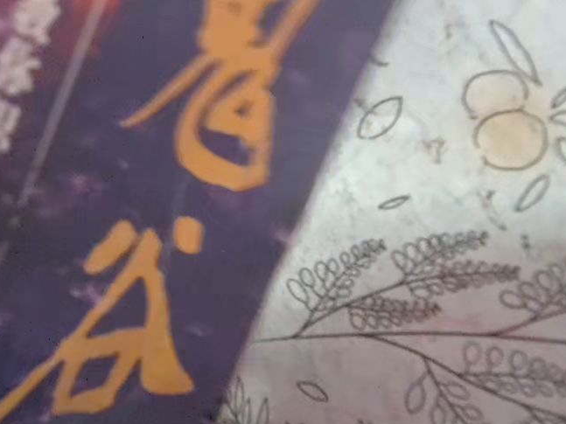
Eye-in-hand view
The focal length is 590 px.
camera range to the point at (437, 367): 11.4 cm
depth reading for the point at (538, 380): 11.1 cm
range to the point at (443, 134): 12.0 cm
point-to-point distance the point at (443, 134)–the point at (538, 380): 4.1 cm
